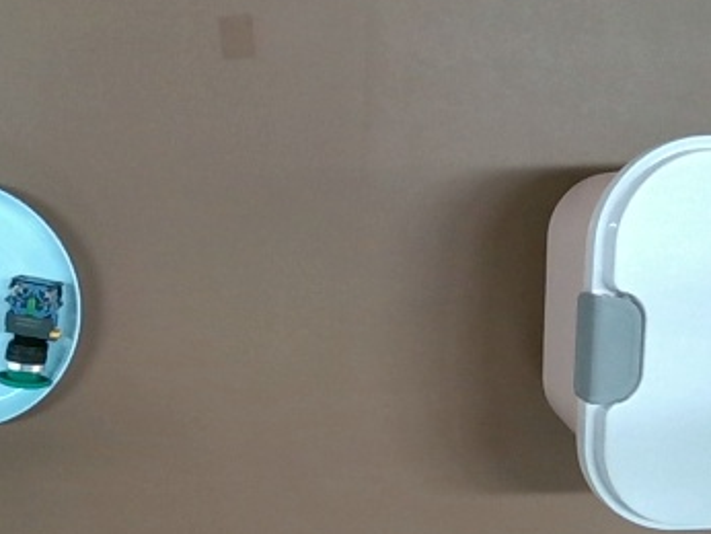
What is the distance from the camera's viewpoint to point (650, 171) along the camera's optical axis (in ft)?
1.56

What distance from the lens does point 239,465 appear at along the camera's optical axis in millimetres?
610

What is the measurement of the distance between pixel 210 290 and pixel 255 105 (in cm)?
13.9

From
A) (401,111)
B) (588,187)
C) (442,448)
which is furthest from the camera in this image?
(442,448)

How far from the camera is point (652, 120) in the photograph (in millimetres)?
625

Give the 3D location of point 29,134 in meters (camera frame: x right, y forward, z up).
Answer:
(-0.234, 0.555, 0.096)

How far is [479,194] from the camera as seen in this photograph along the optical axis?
2.007 ft

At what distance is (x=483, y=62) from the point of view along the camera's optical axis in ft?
1.97

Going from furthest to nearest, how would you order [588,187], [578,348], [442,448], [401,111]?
[442,448]
[401,111]
[588,187]
[578,348]

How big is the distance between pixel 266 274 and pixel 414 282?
0.368ft

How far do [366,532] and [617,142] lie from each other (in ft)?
1.17

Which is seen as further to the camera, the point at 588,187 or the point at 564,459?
the point at 564,459

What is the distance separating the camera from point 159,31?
0.56 metres

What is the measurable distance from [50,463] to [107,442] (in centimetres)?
4.8

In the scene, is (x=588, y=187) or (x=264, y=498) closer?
(x=588, y=187)

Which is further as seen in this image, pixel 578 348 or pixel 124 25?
pixel 124 25

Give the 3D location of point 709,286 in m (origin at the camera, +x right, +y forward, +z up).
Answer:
(0.204, 0.486, -0.012)

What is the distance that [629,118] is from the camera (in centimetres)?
62.2

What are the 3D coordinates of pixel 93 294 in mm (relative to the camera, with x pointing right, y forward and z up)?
(-195, 576, -21)

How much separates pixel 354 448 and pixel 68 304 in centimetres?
24.5

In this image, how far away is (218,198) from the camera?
58.2 centimetres

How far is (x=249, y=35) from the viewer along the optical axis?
57.1cm

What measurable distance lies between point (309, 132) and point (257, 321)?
14.5 centimetres
